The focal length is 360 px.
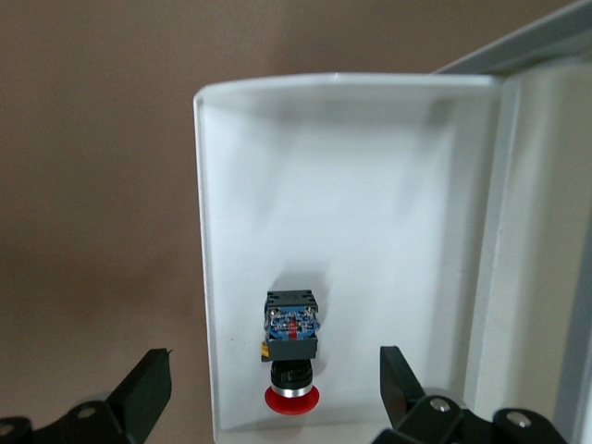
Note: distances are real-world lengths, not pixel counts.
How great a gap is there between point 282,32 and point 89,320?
0.379 m

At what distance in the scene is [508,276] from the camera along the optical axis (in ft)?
0.767

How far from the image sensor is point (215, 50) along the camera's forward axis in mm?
359

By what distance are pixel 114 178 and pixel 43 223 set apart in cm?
9.0

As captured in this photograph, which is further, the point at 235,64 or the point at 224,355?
the point at 235,64

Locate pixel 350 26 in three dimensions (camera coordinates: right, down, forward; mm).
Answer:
(54, -204, 367)

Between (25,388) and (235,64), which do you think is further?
(25,388)

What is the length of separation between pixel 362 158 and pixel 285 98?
0.216 feet

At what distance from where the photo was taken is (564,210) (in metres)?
0.202

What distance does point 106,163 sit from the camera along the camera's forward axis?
1.216 feet

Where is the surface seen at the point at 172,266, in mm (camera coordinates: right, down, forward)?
(-141, 49, 401)

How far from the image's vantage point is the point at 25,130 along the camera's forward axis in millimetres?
355

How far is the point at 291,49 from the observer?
14.42 inches

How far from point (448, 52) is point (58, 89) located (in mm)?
403

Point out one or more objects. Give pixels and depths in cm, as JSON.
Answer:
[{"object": "drawer floor", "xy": [324, 185], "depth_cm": 24.9}, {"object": "button", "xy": [292, 355], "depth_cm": 24.0}]

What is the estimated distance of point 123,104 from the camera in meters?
0.360

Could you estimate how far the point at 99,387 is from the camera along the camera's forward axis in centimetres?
42.2

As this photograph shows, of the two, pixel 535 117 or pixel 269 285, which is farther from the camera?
pixel 269 285
